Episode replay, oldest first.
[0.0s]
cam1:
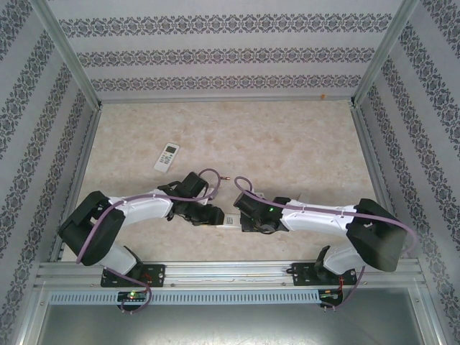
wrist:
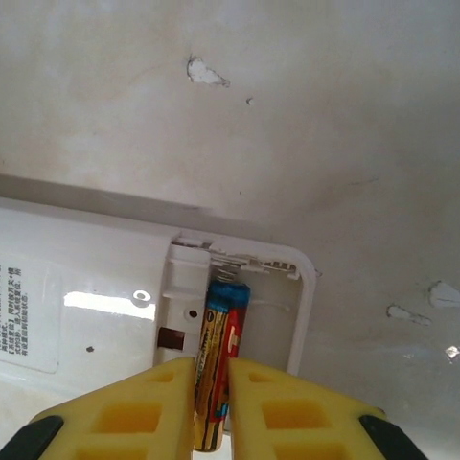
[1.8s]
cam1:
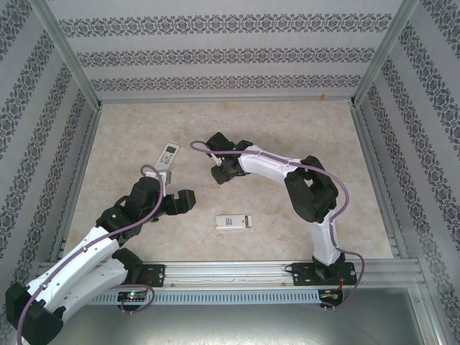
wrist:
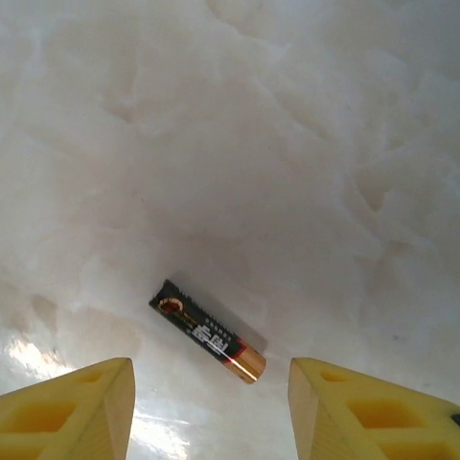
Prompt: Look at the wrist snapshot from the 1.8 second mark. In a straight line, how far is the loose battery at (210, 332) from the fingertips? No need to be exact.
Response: 3 centimetres

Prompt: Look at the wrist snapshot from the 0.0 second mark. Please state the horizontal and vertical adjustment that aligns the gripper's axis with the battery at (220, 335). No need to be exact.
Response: right by 0 centimetres, up by 1 centimetre

